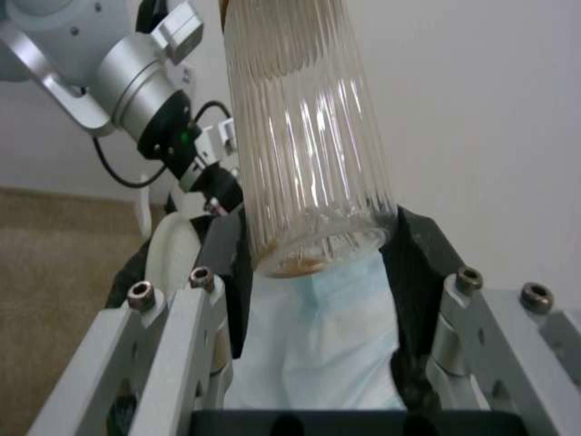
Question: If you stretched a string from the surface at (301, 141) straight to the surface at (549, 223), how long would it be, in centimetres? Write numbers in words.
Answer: thirty-seven centimetres

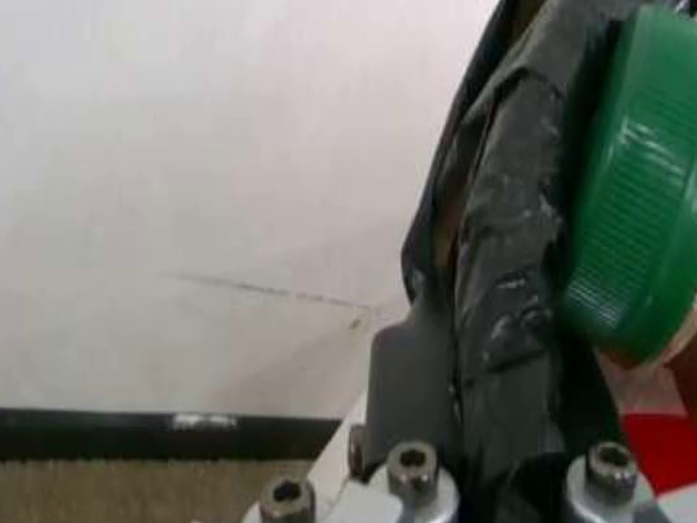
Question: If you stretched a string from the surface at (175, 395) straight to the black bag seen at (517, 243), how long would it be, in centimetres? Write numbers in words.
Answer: forty-three centimetres

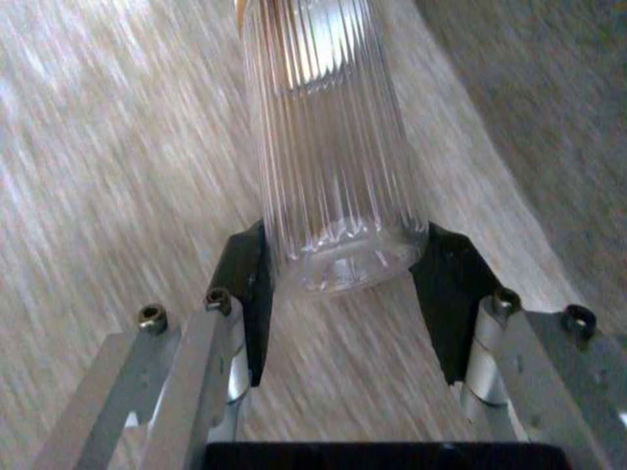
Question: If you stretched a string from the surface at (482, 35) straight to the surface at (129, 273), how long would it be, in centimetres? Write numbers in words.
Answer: twenty-three centimetres

